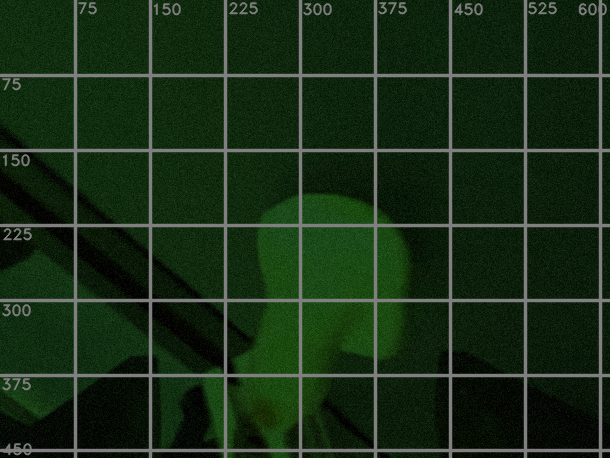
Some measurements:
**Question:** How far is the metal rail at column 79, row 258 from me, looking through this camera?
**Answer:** about 142 mm

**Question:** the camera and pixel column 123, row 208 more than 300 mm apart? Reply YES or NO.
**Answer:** NO

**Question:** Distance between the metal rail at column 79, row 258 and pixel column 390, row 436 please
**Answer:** about 78 mm

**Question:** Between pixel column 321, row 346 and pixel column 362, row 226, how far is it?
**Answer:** about 21 mm

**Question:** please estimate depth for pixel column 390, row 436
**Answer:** about 165 mm

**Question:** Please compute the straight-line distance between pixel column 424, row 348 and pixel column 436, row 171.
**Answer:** about 42 mm

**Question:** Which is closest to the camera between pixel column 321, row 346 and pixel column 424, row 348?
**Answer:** pixel column 321, row 346

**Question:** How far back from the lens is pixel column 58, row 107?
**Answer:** about 127 mm

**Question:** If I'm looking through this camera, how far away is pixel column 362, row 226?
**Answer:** about 116 mm

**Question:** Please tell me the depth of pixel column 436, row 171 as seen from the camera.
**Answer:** about 117 mm

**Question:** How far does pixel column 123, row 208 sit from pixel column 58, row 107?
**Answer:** about 22 mm

